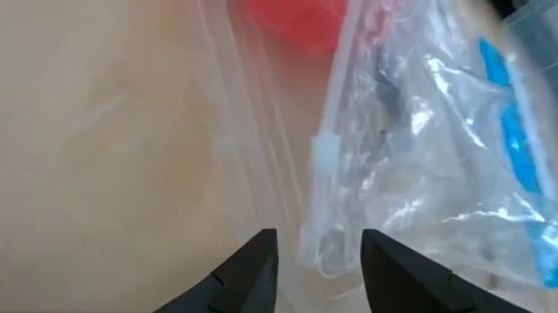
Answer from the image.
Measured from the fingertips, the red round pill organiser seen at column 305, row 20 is 11.5 centimetres away.
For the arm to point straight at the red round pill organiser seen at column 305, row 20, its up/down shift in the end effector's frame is 7.4 centimetres up.
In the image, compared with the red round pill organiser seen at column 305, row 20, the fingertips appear lower.
